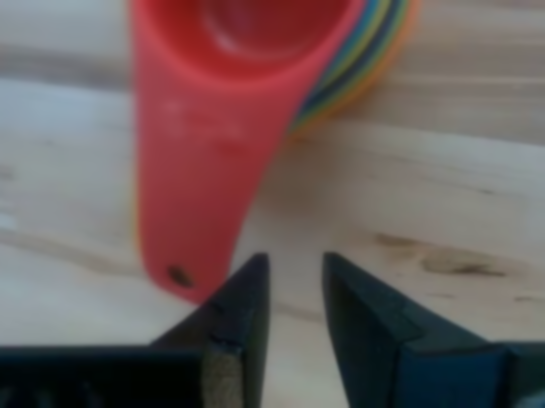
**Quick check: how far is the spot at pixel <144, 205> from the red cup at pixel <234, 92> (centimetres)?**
4.9 cm

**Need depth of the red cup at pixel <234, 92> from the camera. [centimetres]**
9.4 cm

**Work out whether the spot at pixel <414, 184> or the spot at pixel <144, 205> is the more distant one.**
the spot at pixel <414, 184>

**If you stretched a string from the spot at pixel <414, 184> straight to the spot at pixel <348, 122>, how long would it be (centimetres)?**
3.7 cm

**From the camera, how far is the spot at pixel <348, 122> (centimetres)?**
15.3 cm

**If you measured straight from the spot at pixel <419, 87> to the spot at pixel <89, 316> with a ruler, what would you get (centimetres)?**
21.4 cm

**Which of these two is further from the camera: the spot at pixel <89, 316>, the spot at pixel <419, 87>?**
the spot at pixel <89, 316>

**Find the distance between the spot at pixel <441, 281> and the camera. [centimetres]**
15.6 cm

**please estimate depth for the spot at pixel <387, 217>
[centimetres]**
15.7 cm

